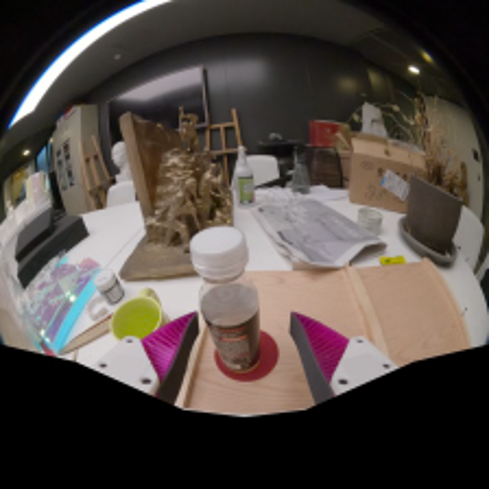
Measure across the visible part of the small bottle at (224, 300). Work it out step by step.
True size ≈ 4.3 cm
Opposite edges: (202, 305), (256, 294)
Size in the image = √((256 − 202)² + (305 − 294)²) = 55 px
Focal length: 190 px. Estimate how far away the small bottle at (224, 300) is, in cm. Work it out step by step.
Depth = focal length × true size ÷ size in the image = 190 × 4.3 ÷ 55 = 14.9 cm
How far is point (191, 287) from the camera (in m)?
0.369
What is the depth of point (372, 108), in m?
1.358
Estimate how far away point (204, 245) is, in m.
0.126
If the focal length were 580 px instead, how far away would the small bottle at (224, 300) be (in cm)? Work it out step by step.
Depth = focal length × true size ÷ size in the image = 580 × 4.3 ÷ 55 = 45.3 cm
